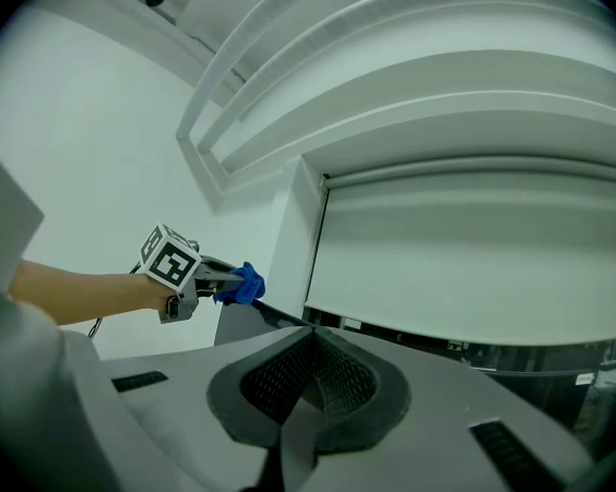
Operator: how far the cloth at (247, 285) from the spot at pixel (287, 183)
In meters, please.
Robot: Looks like 0.495 m.
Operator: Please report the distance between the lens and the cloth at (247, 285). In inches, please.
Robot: The depth is 13.1 in.
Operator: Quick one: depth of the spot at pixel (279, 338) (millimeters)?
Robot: Close to 90 mm.
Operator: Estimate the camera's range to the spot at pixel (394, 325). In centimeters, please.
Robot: Depth: 46.1 cm.
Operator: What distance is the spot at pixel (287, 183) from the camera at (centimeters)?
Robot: Somewhere near 68.1 cm.
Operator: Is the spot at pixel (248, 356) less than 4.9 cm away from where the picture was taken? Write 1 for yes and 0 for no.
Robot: 0
